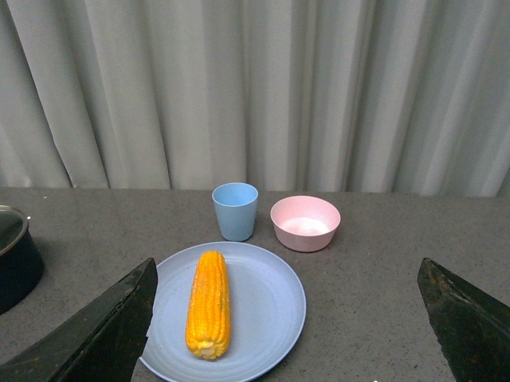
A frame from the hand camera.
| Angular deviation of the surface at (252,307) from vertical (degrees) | 89 |
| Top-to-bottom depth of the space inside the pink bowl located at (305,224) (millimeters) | 40 |
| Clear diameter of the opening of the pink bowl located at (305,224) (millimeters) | 112 |
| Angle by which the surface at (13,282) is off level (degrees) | 84 |
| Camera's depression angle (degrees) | 30 |
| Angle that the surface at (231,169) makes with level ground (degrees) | 88 |
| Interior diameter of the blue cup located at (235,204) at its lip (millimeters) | 72 |
